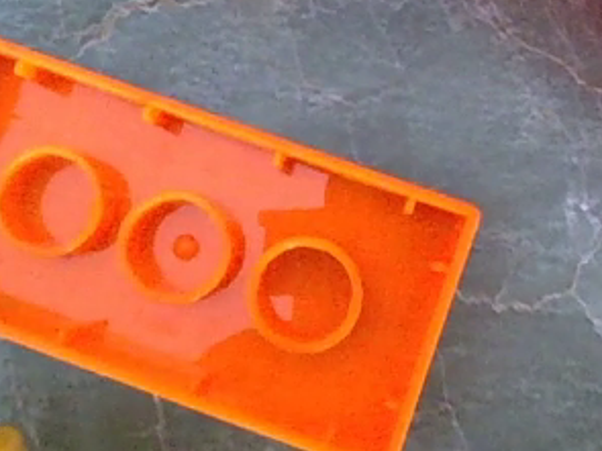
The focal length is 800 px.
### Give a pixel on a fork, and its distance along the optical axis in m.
not in the image

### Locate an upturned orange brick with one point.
column 174, row 249

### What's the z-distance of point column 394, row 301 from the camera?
0.092 m

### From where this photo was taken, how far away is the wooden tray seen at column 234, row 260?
not found

